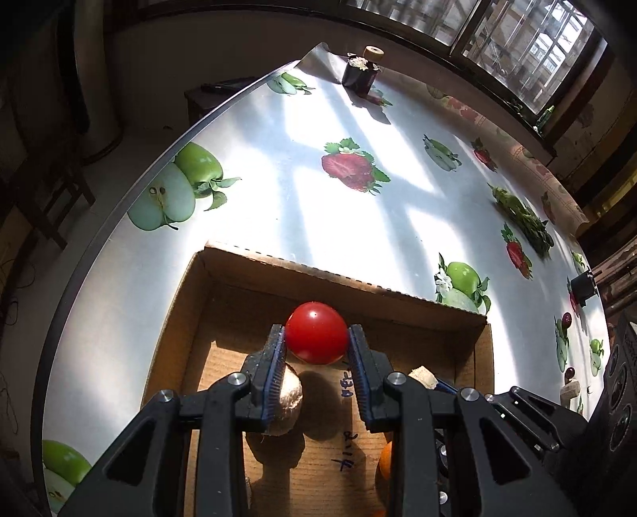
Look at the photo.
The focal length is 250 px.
Please work out how wide the red tomato @ (x=317, y=336) is. (Unit: cm) 2.9
Could you estimate how far the cardboard tray @ (x=229, y=300) is from the camera (cm)? 14.5
What's the distance from my viewpoint to the red tomato @ (x=317, y=336) (cm)? 10.3
